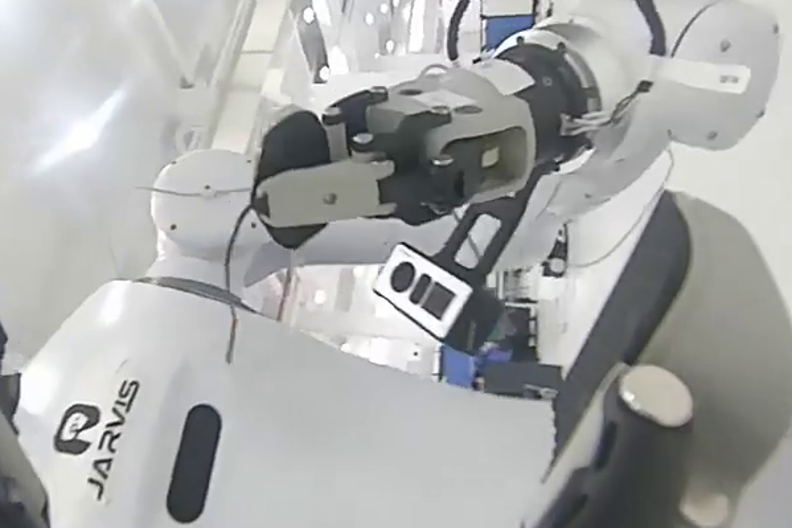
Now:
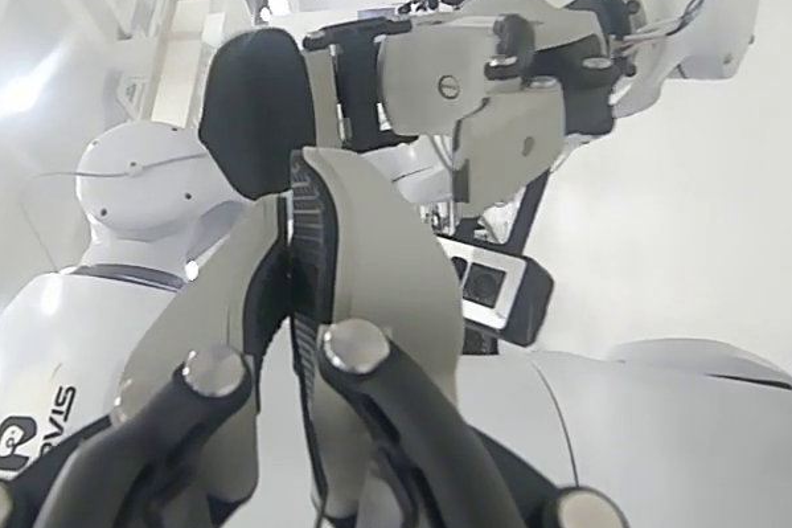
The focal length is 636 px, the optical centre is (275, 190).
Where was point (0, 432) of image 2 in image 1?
[65, 418]
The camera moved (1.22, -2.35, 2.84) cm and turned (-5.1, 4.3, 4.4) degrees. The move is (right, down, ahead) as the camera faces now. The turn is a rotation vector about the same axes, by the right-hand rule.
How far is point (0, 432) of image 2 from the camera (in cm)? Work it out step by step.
Match in image 1: (65, 418)
Lens distortion: too large to triangulate
Depth by eye ≈ 37.9 cm
